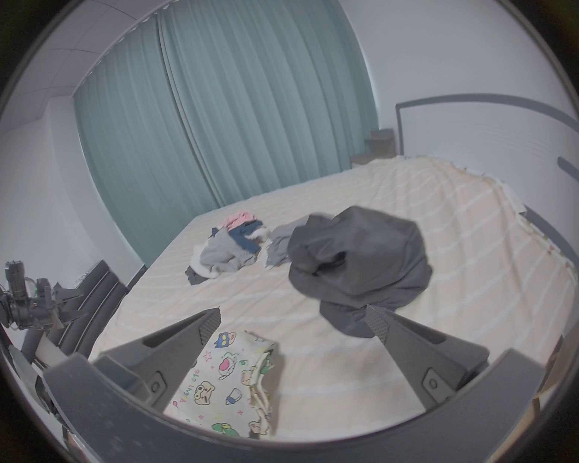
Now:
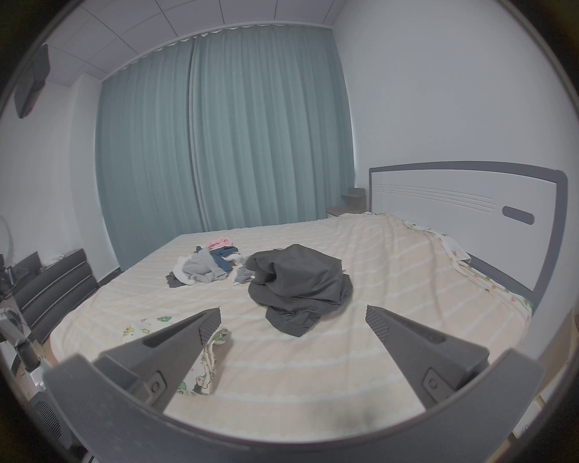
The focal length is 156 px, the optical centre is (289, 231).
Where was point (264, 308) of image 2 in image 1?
[316, 301]
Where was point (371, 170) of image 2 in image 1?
[398, 106]
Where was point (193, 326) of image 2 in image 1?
on the gripper
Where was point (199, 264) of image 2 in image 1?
[219, 251]
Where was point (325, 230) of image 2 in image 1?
[359, 182]
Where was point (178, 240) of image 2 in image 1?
[193, 223]
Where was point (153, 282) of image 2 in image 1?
[173, 281]
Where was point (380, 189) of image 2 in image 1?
[412, 127]
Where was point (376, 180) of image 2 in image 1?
[406, 117]
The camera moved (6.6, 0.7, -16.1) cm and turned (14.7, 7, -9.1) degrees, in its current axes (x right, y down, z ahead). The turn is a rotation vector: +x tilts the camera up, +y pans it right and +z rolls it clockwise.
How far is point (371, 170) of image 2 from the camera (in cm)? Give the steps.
In image 1: (398, 106)
Lens distortion: too large to triangulate
Depth by eye: about 130.7 cm
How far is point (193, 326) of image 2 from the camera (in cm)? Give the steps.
In image 1: it moves with the camera, so can't triangulate
Depth by eye: about 6.2 cm
